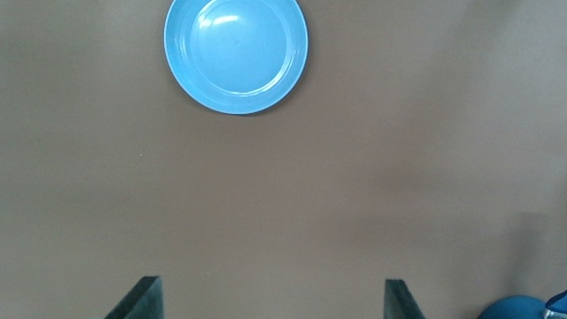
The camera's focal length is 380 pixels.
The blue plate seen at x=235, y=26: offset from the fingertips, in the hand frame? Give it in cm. left by 8.0 centimeters, up by 19.1 centimeters, forward by 39.8 centimeters
